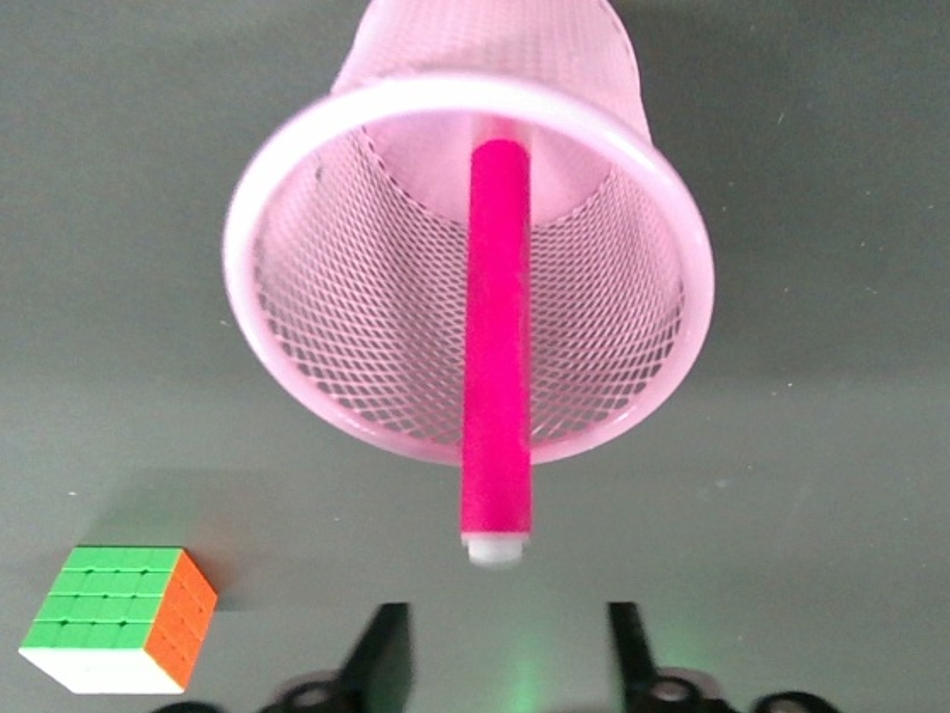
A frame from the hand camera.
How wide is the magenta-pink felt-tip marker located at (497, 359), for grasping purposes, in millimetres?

13 mm.

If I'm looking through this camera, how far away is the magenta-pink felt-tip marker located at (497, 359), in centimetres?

13.5 cm.

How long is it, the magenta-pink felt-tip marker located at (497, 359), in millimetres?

89 mm.

